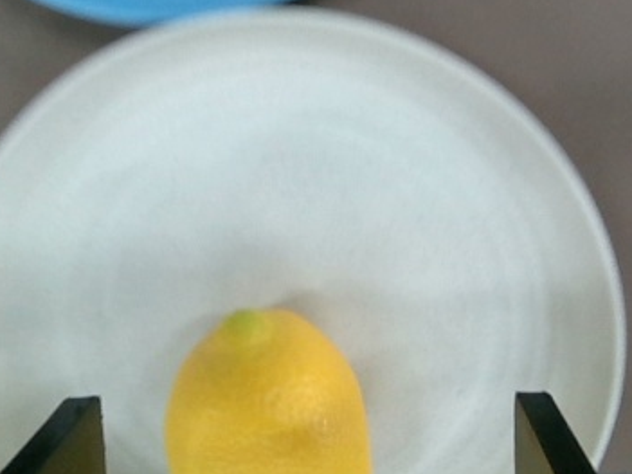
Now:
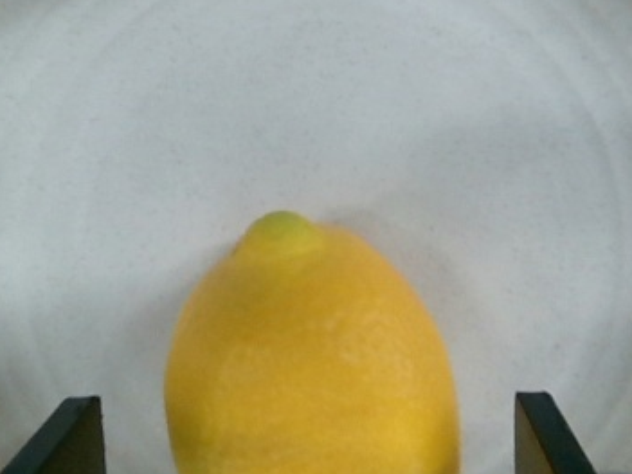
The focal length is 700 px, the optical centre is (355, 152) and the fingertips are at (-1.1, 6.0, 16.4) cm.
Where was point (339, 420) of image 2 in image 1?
[274, 460]
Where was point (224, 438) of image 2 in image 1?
[199, 468]
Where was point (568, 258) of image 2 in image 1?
[469, 328]
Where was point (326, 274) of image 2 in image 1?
[270, 360]
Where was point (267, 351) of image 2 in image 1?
[227, 414]
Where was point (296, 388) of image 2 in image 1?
[246, 438]
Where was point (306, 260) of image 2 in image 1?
[257, 349]
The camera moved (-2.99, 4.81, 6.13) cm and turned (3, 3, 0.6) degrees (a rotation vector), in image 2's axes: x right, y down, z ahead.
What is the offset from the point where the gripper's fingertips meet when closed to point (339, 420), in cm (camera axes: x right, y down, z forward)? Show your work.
Match in image 1: (274, 460)
Lens distortion: small
Corrected for the turn = (274, 460) rotated by (-3, -3, -0.6) degrees = (238, 508)
Parallax in x = 238 - 339 = -101 px
Pixels from centre = 238 - 355 = -117 px
Depth = (focal length * move right - pixels from centre * move ahead) / parallax = (700 * (-2.99) - (-117) * 6.13) / (-101) = (-2093 - (-717.21)) / (-101) = -1375.79 / (-101) = 13.6 cm
Right of the camera = (x - centre x) * depth / focal length = (339 - 355) * 13.6 / 700 = -0.3 cm
Down from the camera = (y - centre y) * depth / focal length = (420 - 152) * 13.6 / 700 = 5.2 cm
From the fingertips = (right, down, depth) - fingertips = (-0.3, 5.2, 13.6) - (-1.1, 6.0, 16.4) = (0.8, -0.8, -2.8) cm
Would the fingertips close on that exact spot? maybe
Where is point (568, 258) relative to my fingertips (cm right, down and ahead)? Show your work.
Match in image 1: (469, 328)
Lens distortion: small
Corrected for the turn = (469, 328) rotated by (-3, -3, -0.6) degrees = (435, 365)
Parallax in x = 435 - 568 = -133 px
Pixels from centre = 435 - 355 = 80 px
Depth = (focal length * move right - pixels from centre * move ahead) / parallax = (700 * (-2.99) - 80 * 6.13) / (-133) = (-2093 - 490.4) / (-133) = -2583.4 / (-133) = 19.4 cm
Right of the camera = (x - centre x) * depth / focal length = (568 - 355) * 19.4 / 700 = 5.9 cm
Down from the camera = (y - centre y) * depth / focal length = (258 - 152) * 19.4 / 700 = 2.9 cm
From the fingertips = (right, down, depth) - fingertips = (5.9, 2.9, 19.4) - (-1.1, 6.0, 16.4) = (7.0, -3.1, 3.0) cm
Would the fingertips close on that exact spot? no
